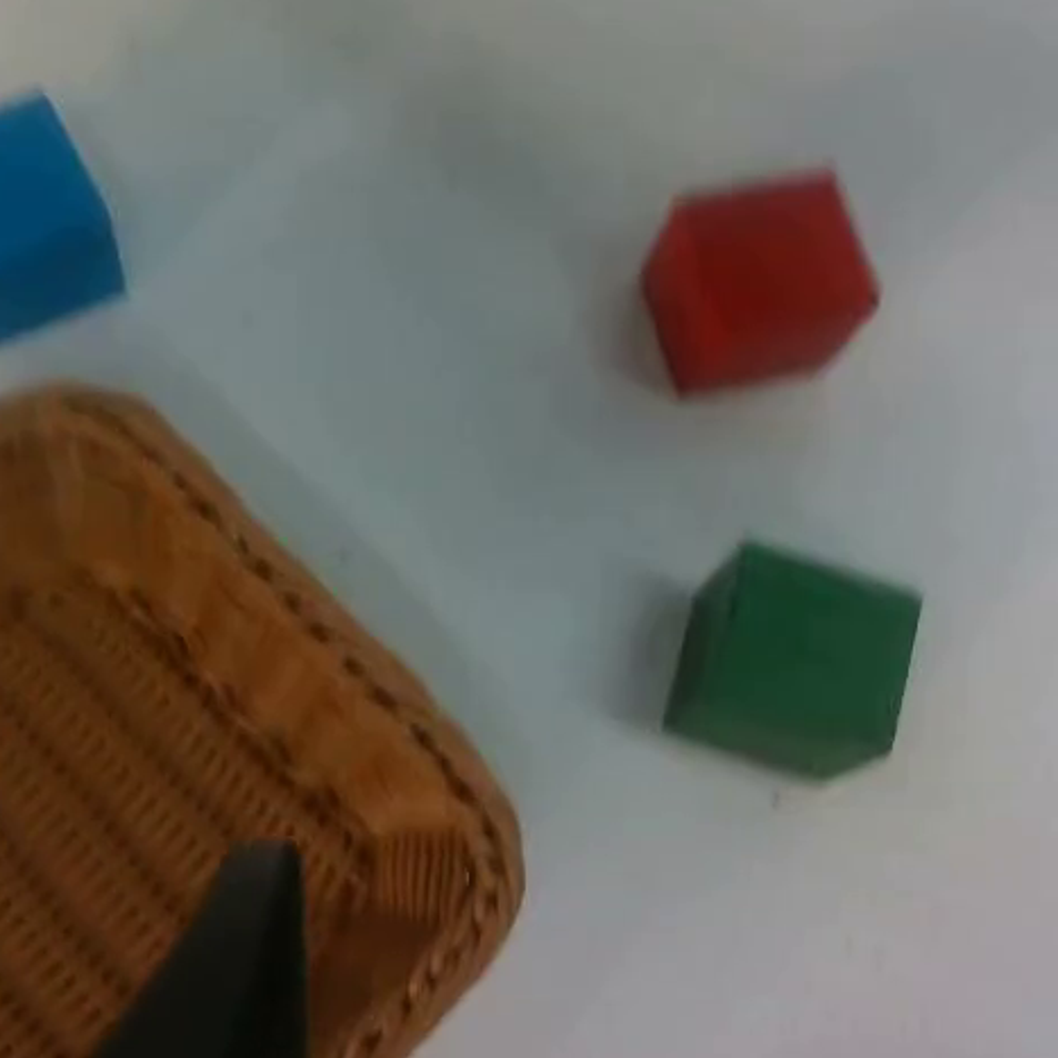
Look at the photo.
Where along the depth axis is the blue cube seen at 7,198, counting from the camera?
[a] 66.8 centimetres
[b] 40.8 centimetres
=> [b] 40.8 centimetres
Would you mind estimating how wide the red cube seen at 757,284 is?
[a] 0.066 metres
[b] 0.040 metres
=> [a] 0.066 metres
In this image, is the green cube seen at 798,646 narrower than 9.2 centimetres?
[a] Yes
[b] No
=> [a] Yes
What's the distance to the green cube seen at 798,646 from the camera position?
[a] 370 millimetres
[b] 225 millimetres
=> [a] 370 millimetres
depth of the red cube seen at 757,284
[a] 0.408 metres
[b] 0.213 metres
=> [a] 0.408 metres
